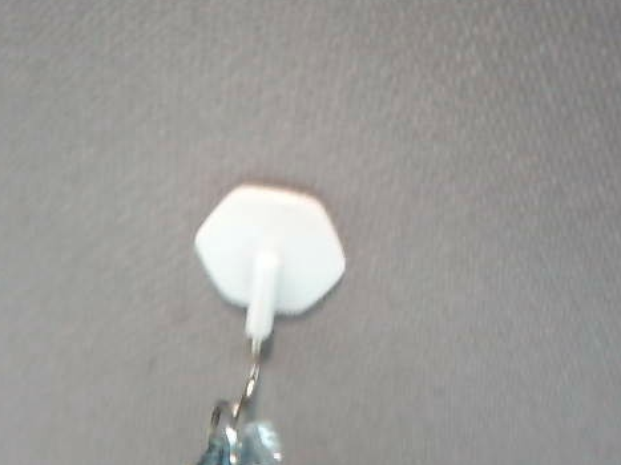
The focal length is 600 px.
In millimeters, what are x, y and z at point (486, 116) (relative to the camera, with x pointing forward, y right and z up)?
(111, 32, 21)

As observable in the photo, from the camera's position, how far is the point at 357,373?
0.150m

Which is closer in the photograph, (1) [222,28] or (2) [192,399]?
(1) [222,28]

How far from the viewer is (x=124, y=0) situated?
0.107 m

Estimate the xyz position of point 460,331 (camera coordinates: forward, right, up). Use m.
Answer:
(0.138, 0.034, -0.022)

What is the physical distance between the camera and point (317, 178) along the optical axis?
0.400 ft

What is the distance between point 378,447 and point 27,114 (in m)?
0.118

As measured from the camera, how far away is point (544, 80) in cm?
10.6

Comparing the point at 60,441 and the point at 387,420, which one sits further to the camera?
the point at 60,441

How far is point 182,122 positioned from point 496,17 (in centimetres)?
6.1

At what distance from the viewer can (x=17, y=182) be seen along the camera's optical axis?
13.1 cm

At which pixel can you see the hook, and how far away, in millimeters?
[269,245], 130 millimeters

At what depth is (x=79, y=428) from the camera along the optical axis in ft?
0.574

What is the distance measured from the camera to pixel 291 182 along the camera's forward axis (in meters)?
0.123

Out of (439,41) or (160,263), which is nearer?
(439,41)

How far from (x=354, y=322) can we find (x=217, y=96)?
60mm

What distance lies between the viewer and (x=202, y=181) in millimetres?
126
